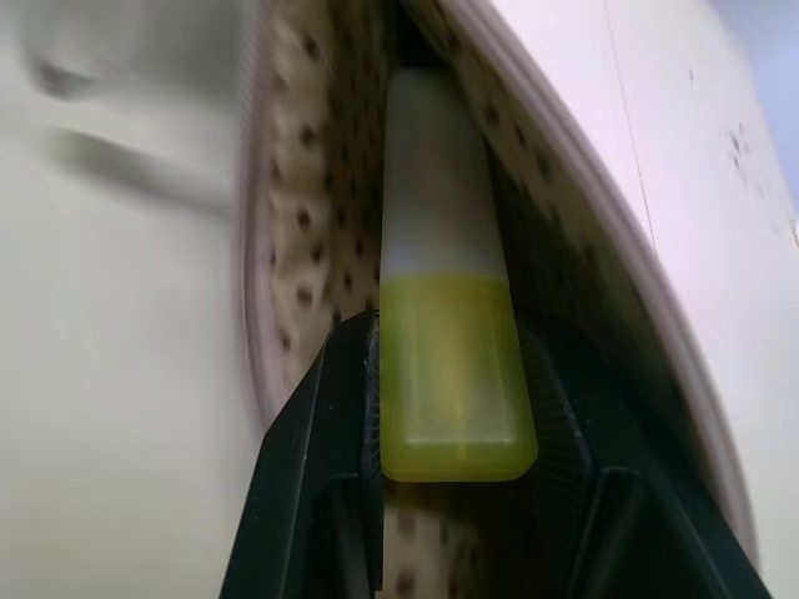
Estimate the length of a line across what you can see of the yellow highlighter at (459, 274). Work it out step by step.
Physical span ≈ 2.3 cm
Edge pixels: (381, 276), (506, 274)
Apparent span = sqrt((506 - 381)^2 + (276 - 274)^2) = 125 px
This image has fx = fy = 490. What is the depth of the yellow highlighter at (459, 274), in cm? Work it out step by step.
Distance from the camera = focal length * physical span / apparent span = 490 * 2.3 / 125 = 9.0 cm
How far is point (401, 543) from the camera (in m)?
0.087
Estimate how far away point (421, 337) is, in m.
0.083
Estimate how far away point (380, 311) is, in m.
0.089
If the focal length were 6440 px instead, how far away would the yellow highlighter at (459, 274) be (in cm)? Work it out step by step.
Distance from the camera = focal length * physical span / apparent span = 6440 * 2.3 / 125 = 118.5 cm
